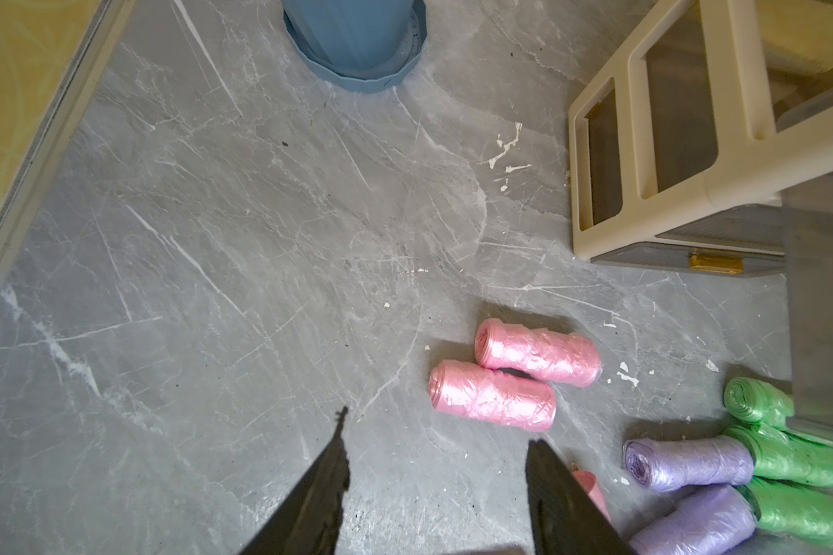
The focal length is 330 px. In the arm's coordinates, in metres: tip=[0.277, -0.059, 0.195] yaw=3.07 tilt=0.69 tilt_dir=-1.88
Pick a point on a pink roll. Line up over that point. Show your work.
Pink roll: pixel (474, 392)
Going straight down, the gripper lands at: (390, 384)
Gap right in the picture ≈ 0.062 m
Gap up in the picture ≈ -0.003 m
Picture right, in the arm's axes = (cos(yaw), sin(yaw)) = (cos(3.07), sin(3.07)) = (-0.997, 0.072)
Picture up, in the arm's axes = (-sin(yaw), cos(yaw)) = (-0.072, -0.997)
Move = gap right × picture right + gap up × picture up = 0.062 × (-0.997, 0.072) + (-0.003) × (-0.072, -0.997) = (-0.062, 0.007) m
New position = tip + move = (0.277, -0.059) + (-0.062, 0.007) = (0.215, -0.052) m
Distance to move = √((-0.062)² + 0.007²) = 0.062 m
Lined up before the move (within 0.02 m)? 0.062 ≥ 0.02, so no
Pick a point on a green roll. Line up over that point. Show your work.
Green roll: pixel (799, 510)
Going straight down, the gripper lands at: (390, 384)
Gap right in the picture ≈ 0.358 m
Gap up in the picture ≈ -0.104 m
Picture right, in the arm's axes = (cos(yaw), sin(yaw)) = (cos(3.07), sin(3.07)) = (-0.997, 0.072)
Picture up, in the arm's axes = (-sin(yaw), cos(yaw)) = (-0.072, -0.997)
Move = gap right × picture right + gap up × picture up = 0.358 × (-0.997, 0.072) + (-0.104) × (-0.072, -0.997) = (-0.349, 0.129) m
New position = tip + move = (0.277, -0.059) + (-0.349, 0.129) = (-0.072, 0.070) m
Distance to move = √((-0.349)² + 0.129²) = 0.372 m
Lined up before the move (within 0.02 m)? 0.372 ≥ 0.02, so no
